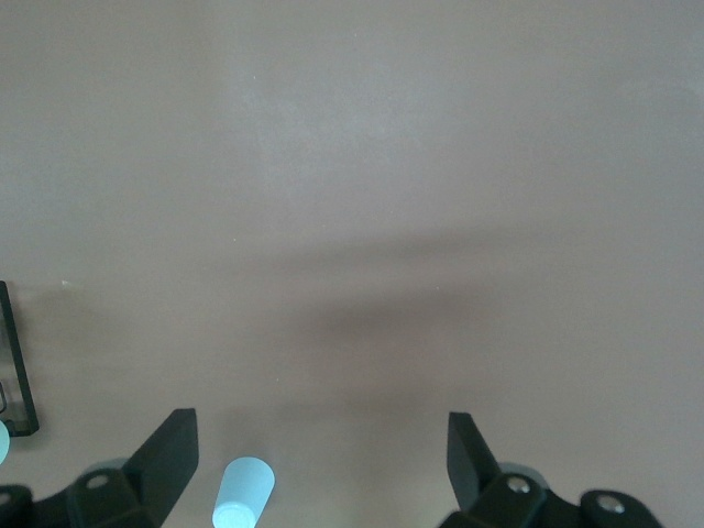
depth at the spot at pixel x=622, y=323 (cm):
57.3
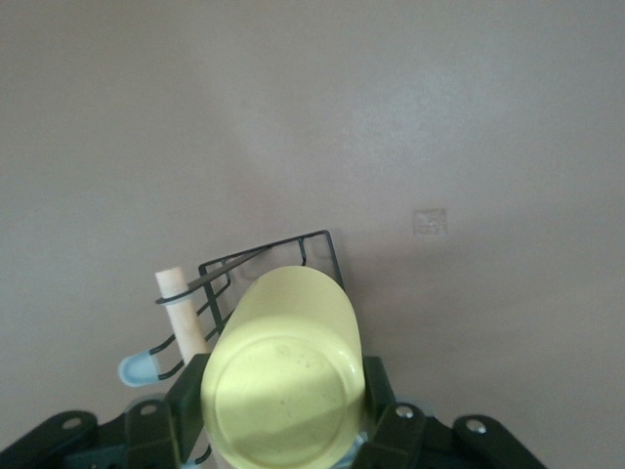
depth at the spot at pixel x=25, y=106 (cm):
38.9
